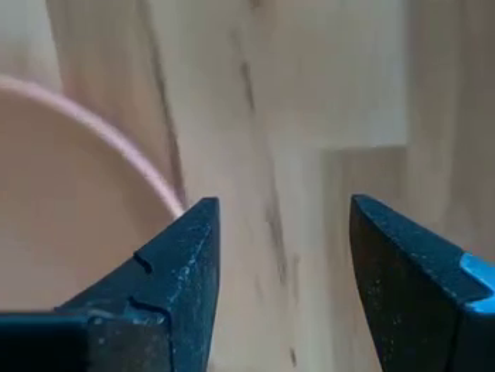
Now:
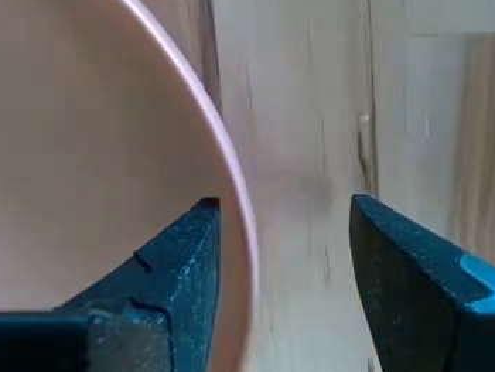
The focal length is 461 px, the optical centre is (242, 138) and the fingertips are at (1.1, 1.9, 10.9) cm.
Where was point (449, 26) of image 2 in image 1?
[312, 146]
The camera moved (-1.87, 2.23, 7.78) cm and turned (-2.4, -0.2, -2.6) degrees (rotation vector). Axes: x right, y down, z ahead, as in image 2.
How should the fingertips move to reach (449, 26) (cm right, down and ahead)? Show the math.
Match in image 1: (312, 146)
Lens distortion: small
Without the rotation = (312, 146) rotated by (2.4, 0.2, 2.6) degrees = (314, 130)
Shift in x = 314 - 449 = -135 px
Pixels from centre = 314 - 242 = 72 px
Depth = (focal length · move right - pixels from centre · move ahead) / shift = (461 · (-1.87) - 72 · 7.78) / (-135) = (-862.07 - 560.16) / (-135) = -1422.23 / (-135) = 10.5 cm
Right of the camera = (x - centre x) · depth / focal length = (449 - 242) · 10.5 / 461 = 4.7 cm
Down from the camera = (y - centre y) · depth / focal length = (26 - 138) · 10.5 / 461 = -2.6 cm
From the fingertips = (right, down, depth) - fingertips = (4.7, -2.6, 10.5) - (1.1, 1.9, 10.9) = (3.6, -4.5, -0.4) cm
Between the fingers? no
